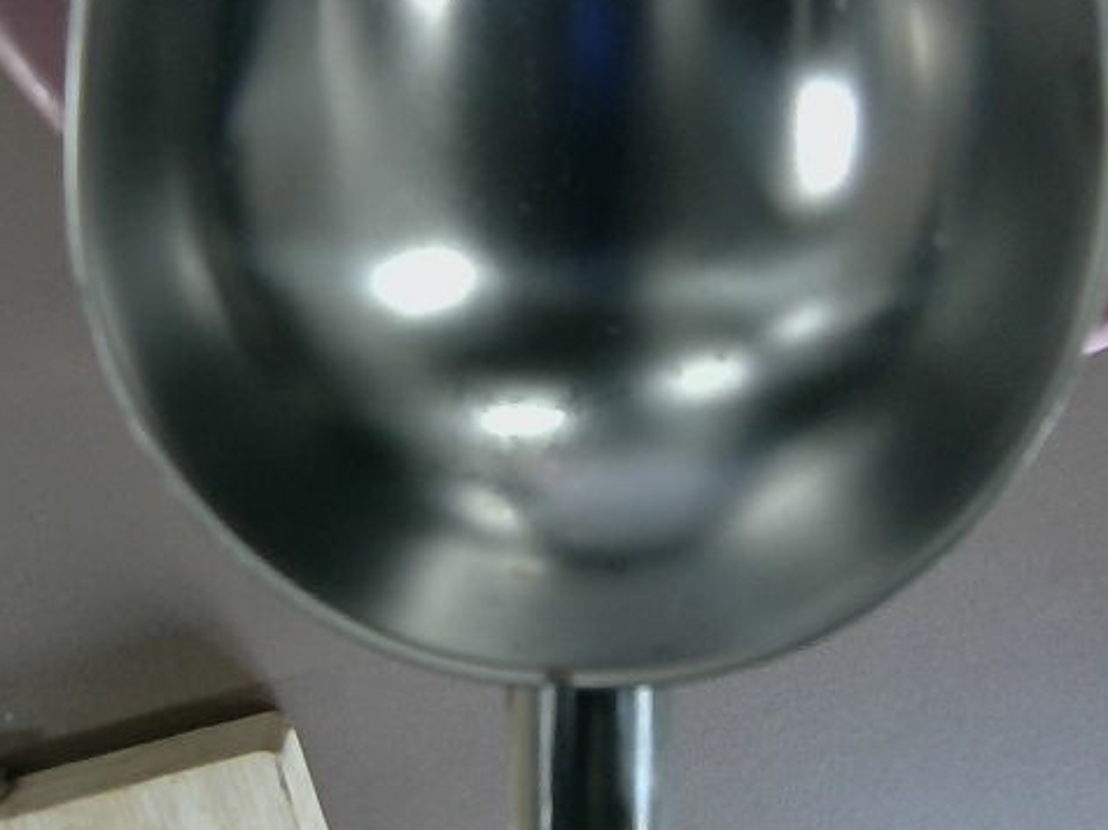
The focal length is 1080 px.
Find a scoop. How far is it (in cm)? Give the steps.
Location: (572, 243)
Opposite edges: (96, 338), (1083, 338)
Apparent size = 1083 - 96 = 987 px
True size ≈ 9.4 cm
Depth = focal length · true size / apparent size = 1080 · 9.4 / 987 = 10.3 cm
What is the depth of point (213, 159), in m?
0.108
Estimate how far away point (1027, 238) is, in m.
0.108
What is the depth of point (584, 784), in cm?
10.2
